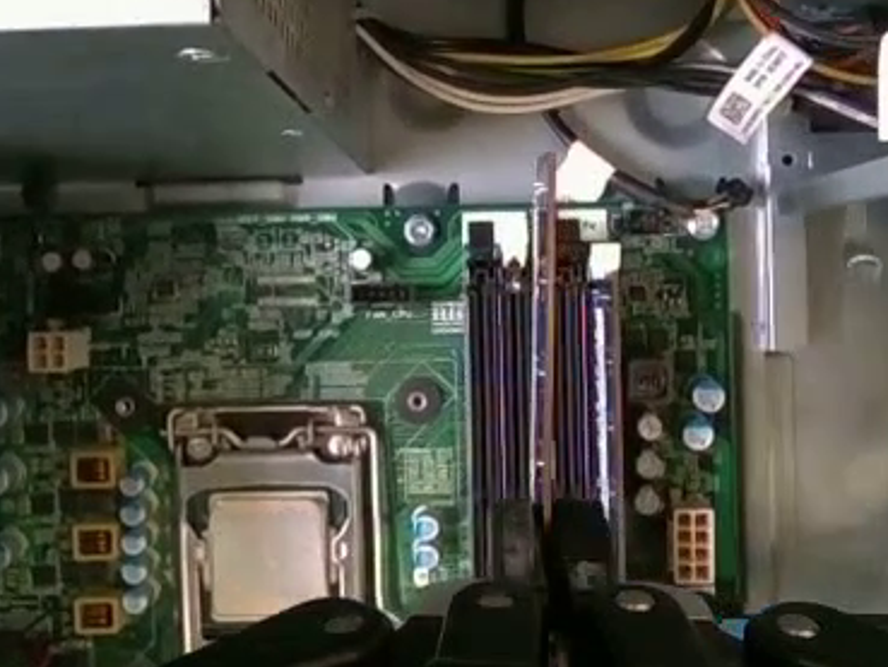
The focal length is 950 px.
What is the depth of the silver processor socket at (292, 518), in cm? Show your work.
Actual size ~ 5.0 cm
Opposite edges: (181, 528), (378, 511)
Size in pixels = sqrt((378 - 181)**2 + (528 - 511)**2) = 198 px
Distance = focal length * actual size / size in pixels = 950 * 5.0 / 198 = 24.0 cm
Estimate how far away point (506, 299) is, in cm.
23.6
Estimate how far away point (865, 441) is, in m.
0.260
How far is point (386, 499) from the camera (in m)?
0.242
